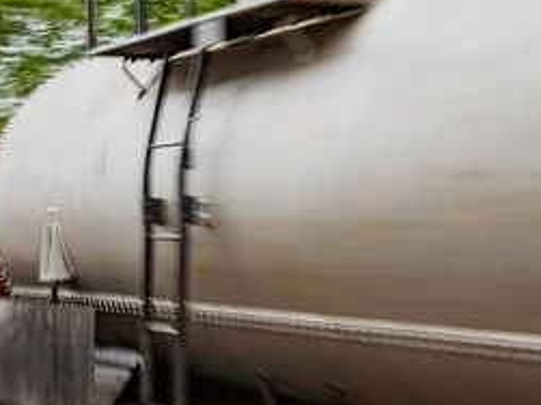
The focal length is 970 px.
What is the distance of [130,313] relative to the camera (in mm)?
4608

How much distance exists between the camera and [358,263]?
3.15m

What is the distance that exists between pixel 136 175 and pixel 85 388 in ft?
3.44

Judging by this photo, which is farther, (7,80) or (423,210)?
(7,80)

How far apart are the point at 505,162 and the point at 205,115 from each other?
1.65 meters

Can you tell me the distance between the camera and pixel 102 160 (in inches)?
182

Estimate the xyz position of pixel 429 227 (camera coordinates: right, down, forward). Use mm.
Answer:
(478, 74, 2883)

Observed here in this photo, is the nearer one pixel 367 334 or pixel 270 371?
pixel 367 334

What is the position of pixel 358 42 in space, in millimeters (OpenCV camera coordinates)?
(306, -553, 3363)

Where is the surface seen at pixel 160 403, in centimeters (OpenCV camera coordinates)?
(-52, 97, 473)

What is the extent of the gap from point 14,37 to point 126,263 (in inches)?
589

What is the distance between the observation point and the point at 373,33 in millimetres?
3311

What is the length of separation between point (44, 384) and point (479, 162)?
2975mm

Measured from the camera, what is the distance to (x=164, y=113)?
4329mm

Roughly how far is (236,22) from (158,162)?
710mm

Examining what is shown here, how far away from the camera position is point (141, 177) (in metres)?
4.28

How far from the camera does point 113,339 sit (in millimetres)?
4971

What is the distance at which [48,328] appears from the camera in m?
4.87

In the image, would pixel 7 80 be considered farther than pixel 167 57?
Yes

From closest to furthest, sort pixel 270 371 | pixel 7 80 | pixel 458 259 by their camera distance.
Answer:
1. pixel 458 259
2. pixel 270 371
3. pixel 7 80

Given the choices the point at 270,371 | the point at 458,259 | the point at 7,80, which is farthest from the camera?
the point at 7,80

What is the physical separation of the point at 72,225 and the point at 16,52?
1447cm

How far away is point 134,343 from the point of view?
4.82 m
